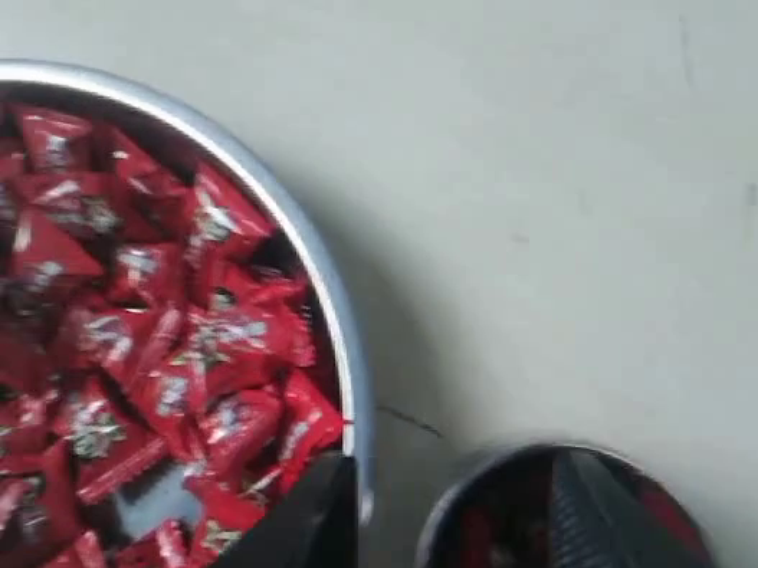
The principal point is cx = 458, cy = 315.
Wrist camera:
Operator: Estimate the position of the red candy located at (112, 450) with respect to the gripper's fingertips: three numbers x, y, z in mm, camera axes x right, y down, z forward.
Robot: (-105, 10, 99)
